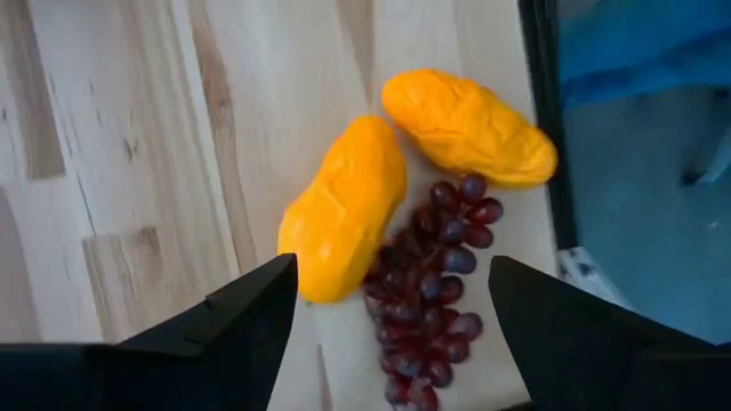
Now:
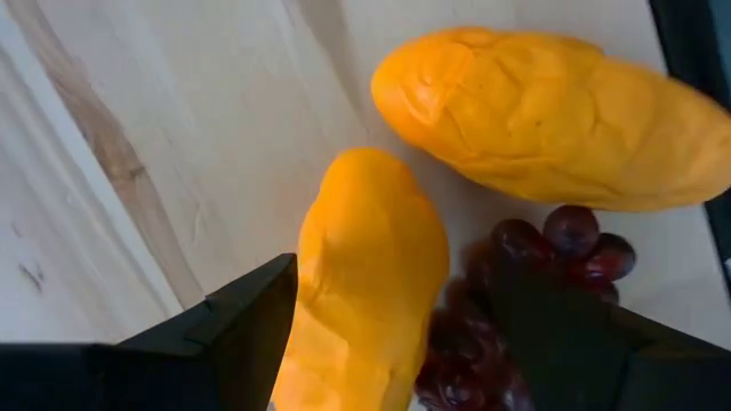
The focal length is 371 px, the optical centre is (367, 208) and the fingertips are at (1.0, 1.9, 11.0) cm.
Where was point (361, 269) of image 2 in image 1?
[362, 172]
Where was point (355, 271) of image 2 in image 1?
[359, 172]
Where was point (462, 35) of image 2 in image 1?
[436, 72]
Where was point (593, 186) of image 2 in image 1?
[485, 157]
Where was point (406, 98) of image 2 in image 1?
[402, 94]
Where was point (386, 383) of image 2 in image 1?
[361, 237]
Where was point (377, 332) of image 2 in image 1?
[365, 203]
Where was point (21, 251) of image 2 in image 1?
[128, 130]
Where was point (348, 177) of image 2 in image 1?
[363, 127]
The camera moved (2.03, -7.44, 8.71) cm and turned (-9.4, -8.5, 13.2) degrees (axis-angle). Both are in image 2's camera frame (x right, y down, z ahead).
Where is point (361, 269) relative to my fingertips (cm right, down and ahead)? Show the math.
In image 1: (362, 172)
Lens distortion: small
Without the rotation = (362, 172) rotated by (9.4, 8.5, -13.2) degrees = (402, 105)
Parallax in y = 105 - 269 = -164 px
Pixels from centre = 105 - 208 = -103 px
Depth = (focal length × move down - pixels from centre × move ahead) / parallax = (371 × (-7.44) - (-103) × 8.71) / (-164) = (-2760.24 - (-897.13)) / (-164) = -1863.11 / (-164) = 11.4 cm
Right of the camera = (x - centre x) × depth / focal length = (361 - 367) × 11.4 / 371 = -0.2 cm
Down from the camera = (y - centre y) × depth / focal length = (269 - 208) × 11.4 / 371 = 1.9 cm
Offset = (right, down, depth) - fingertips = (-0.2, 1.9, 11.4) - (1.0, 1.9, 11.0) = (-1.2, 0.0, 0.4) cm
Between the fingers? yes
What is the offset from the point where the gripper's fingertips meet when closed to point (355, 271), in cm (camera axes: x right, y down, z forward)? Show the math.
In image 1: (359, 172)
Lens distortion: small
Without the rotation = (359, 172) rotated by (9.4, 8.5, -13.2) degrees = (399, 105)
Parallax in y = 105 - 271 = -166 px
Pixels from centre = 105 - 208 = -103 px
Depth = (focal length × move down - pixels from centre × move ahead) / parallax = (371 × (-7.44) - (-103) × 8.71) / (-166) = (-2760.24 - (-897.13)) / (-166) = -1863.11 / (-166) = 11.2 cm
Right of the camera = (x - centre x) × depth / focal length = (355 - 367) × 11.2 / 371 = -0.4 cm
Down from the camera = (y - centre y) × depth / focal length = (271 - 208) × 11.2 / 371 = 1.9 cm
Offset = (right, down, depth) - fingertips = (-0.4, 1.9, 11.2) - (1.0, 1.9, 11.0) = (-1.4, 0.0, 0.2) cm
Between the fingers? yes
